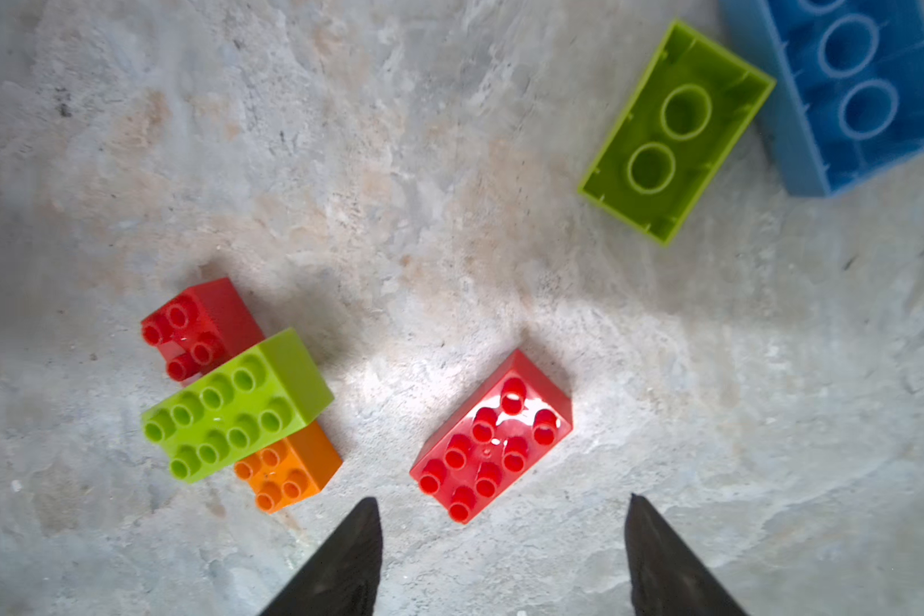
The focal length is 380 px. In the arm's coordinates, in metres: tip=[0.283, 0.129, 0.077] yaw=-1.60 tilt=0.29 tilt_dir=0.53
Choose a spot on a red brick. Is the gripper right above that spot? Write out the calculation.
Red brick: at (491, 436)
Going straight down, the gripper lands at: (519, 416)
Gap right in the image ≈ -0.010 m
Gap up in the image ≈ -0.007 m
Image right, in the arm's axes = (cos(yaw), sin(yaw)) = (cos(-1.60), sin(-1.60)) = (-0.029, -1.000)
Image up, in the arm's axes = (-sin(yaw), cos(yaw)) = (1.000, -0.029)
Move = gap right · image right + gap up · image up = -0.010 · (-0.029, -1.000) + (-0.007) · (1.000, -0.029) = (-0.007, 0.010) m
Target = tip + move = (0.283, 0.129) + (-0.007, 0.010) = (0.276, 0.139) m
Distance to move = √((-0.007)² + 0.010²) = 0.012 m
Lined up (within 0.02 m)? 0.012 < 0.02, so yes
